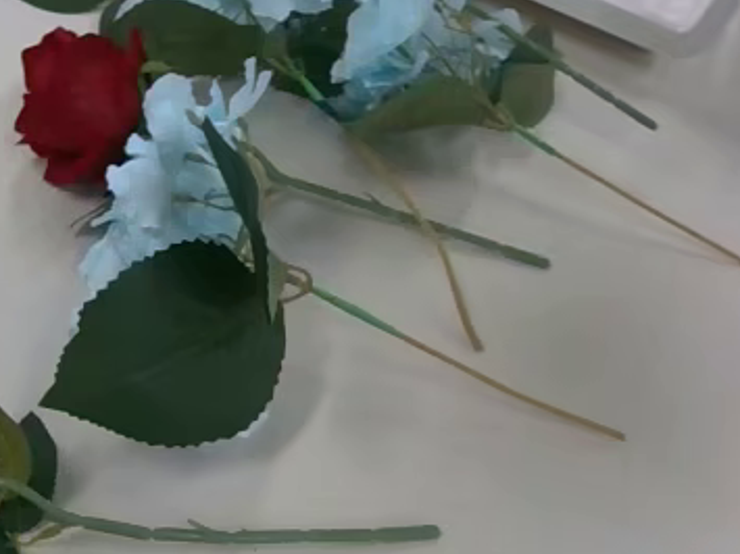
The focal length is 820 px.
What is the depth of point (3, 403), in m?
0.382
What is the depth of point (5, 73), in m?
0.505
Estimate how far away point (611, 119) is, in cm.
57.3
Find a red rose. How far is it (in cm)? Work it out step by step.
Position in the image: (80, 107)
Edge pixels: (73, 183), (84, 35)
Size in the image = sqrt((84 - 73)^2 + (183 - 35)^2) = 148 px
Actual size ≈ 7.5 cm
Depth = focal length * actual size / size in the image = 820 * 7.5 / 148 = 41.6 cm
